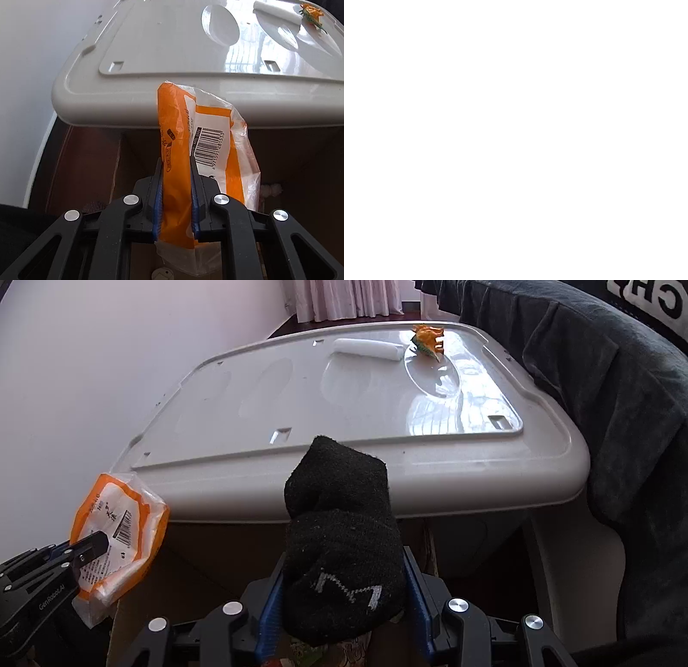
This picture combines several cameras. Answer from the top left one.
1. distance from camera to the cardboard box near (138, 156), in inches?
12.6 inches
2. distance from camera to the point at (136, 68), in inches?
9.7 inches
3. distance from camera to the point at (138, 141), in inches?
10.8 inches
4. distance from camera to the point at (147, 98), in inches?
8.2 inches
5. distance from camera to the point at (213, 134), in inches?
5.5 inches
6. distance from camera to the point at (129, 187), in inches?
10.7 inches
